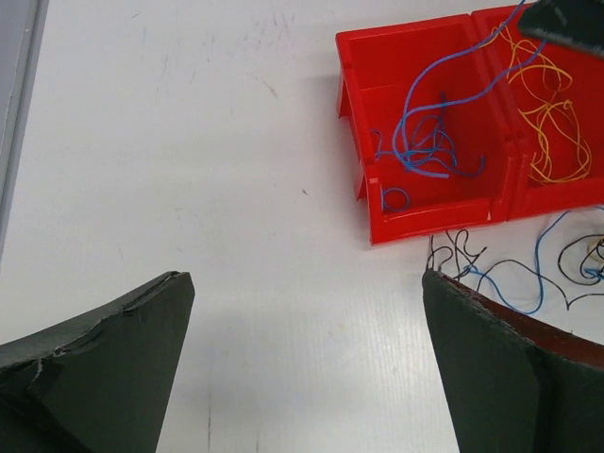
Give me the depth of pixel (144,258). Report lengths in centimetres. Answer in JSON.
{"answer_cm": 39.3}
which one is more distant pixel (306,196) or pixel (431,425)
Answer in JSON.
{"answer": "pixel (306,196)"}
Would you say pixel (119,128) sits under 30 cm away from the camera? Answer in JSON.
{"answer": false}
